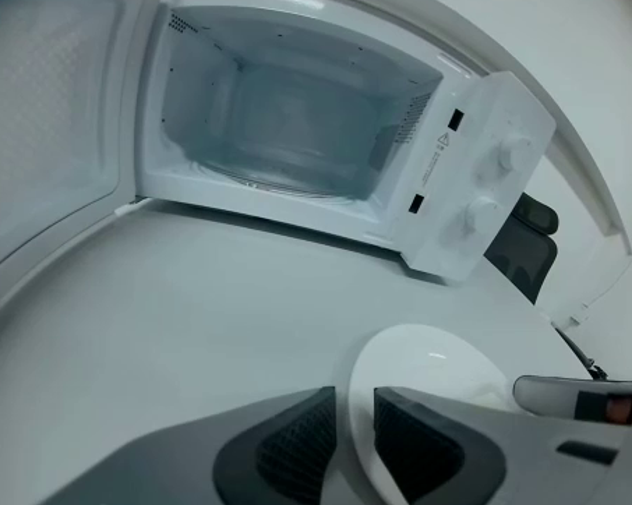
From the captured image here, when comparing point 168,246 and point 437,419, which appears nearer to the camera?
point 437,419

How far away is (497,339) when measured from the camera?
7.01 inches

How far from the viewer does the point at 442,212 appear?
0.661ft

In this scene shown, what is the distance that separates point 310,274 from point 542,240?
4.123 ft

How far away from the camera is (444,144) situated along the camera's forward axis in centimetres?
19.4

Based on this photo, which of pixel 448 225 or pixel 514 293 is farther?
pixel 514 293

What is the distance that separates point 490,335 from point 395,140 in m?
0.279

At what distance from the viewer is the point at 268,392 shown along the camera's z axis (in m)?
0.099

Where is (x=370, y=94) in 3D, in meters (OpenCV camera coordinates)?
(0.091, -0.312, 0.363)

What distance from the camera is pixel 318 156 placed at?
0.453m

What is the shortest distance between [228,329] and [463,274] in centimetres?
27.9

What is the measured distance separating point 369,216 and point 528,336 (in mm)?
298

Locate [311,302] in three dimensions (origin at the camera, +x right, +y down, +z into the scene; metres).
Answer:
(-0.004, 0.040, 0.171)

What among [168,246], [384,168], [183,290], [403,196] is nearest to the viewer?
[183,290]

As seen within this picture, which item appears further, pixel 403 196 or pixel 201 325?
pixel 403 196

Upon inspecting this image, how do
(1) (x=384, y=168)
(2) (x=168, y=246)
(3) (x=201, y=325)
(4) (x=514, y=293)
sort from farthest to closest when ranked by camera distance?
(4) (x=514, y=293) > (1) (x=384, y=168) > (2) (x=168, y=246) > (3) (x=201, y=325)

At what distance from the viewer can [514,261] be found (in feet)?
2.438

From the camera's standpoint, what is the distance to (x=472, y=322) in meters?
0.196

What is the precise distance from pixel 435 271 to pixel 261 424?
9.84 inches

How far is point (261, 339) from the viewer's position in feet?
0.423

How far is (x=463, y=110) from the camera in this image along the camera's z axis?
17.3 cm

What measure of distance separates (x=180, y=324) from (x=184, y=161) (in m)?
0.256

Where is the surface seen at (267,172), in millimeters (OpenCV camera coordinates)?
(-72, -116, 307)
